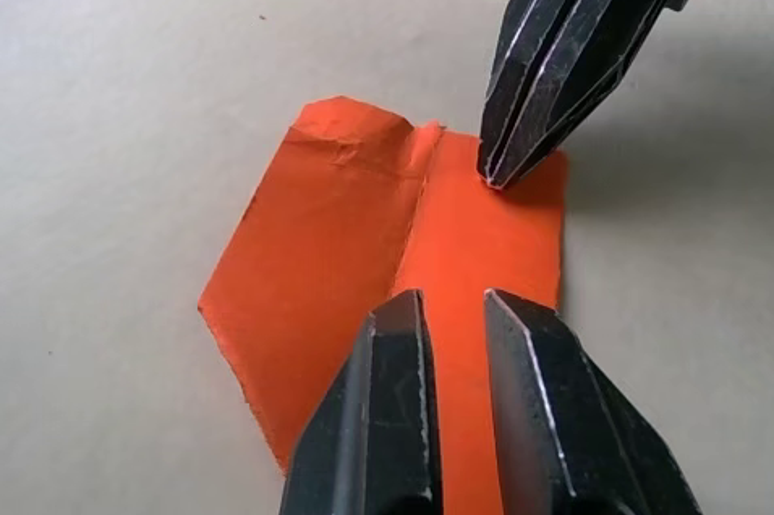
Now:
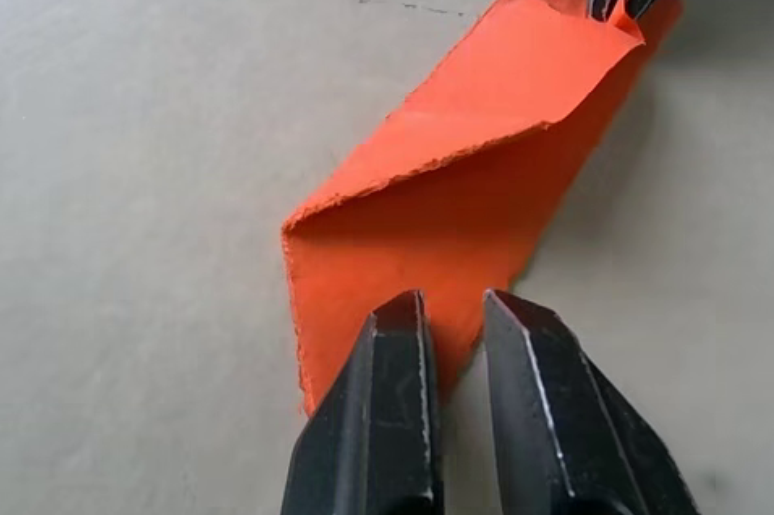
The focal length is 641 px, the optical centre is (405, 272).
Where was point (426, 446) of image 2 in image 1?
on the gripper
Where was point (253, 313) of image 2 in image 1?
out of view
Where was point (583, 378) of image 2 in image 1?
on the gripper
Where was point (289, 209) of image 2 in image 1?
hidden
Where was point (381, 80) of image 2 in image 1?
hidden
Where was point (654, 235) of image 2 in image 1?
hidden
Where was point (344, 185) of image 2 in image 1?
hidden
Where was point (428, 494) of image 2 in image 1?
on the gripper
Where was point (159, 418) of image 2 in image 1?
out of view
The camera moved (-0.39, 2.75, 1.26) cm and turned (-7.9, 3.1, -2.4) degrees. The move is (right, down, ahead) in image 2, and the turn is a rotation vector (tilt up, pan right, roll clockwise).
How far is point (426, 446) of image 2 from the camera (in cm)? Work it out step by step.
Match in image 1: it moves with the camera, so can't triangulate
Depth by eye ≈ 6.3 cm
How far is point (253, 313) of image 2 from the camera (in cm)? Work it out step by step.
Match in image 1: out of view, so can't triangulate
Depth by eye ≈ 10.7 cm
